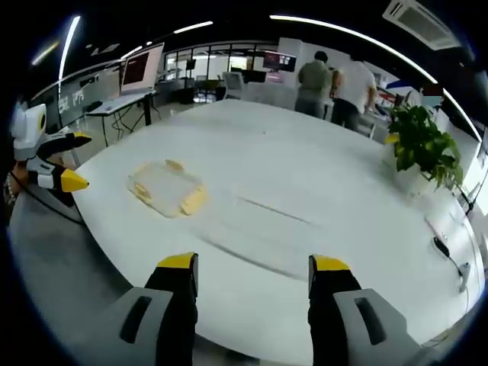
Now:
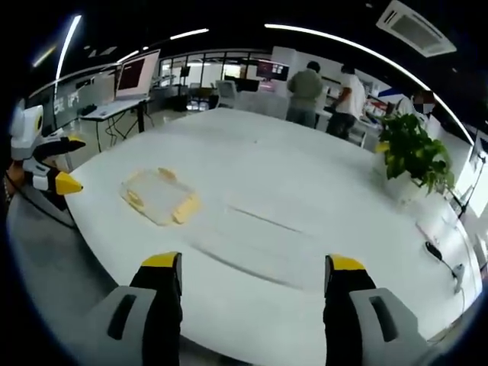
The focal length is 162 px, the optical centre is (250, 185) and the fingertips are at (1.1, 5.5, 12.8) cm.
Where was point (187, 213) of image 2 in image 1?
[196, 204]
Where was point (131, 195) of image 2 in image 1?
[138, 188]
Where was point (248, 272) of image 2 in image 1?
[256, 264]
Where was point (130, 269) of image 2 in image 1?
[138, 263]
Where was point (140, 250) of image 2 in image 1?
[149, 243]
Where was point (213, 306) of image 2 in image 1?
[222, 299]
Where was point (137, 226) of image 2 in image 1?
[145, 218]
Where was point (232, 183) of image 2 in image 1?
[240, 174]
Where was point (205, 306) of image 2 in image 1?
[213, 300]
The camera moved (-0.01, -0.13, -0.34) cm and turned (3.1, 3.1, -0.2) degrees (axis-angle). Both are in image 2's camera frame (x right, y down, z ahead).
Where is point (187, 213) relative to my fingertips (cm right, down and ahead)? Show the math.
In image 1: (196, 204)
Lens distortion: small
With the camera's turn undone = (196, 204) rotated by (-3.1, -3.1, 0.2) degrees = (186, 213)
Disparity in x = 186 - 187 = -1 px, too small to triangulate
Depth by eye ~ 27.1 cm
Right of the camera ~ -11.1 cm
Down from the camera ~ 4.9 cm
Offset = (right, down, depth) - fingertips = (-11.1, 4.9, 27.1) - (1.1, 5.5, 12.8) = (-12.2, -0.6, 14.3) cm
Would the fingertips close on that exact spot? no
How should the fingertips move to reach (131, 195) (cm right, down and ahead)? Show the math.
In image 1: (138, 188)
Lens distortion: too large to triangulate
Depth by eye ~ 24.5 cm
Right of the camera ~ -22.4 cm
Down from the camera ~ 1.9 cm
Offset = (right, down, depth) - fingertips = (-22.4, 1.9, 24.5) - (1.1, 5.5, 12.8) = (-23.5, -3.6, 11.7) cm
Would the fingertips close on that exact spot? no
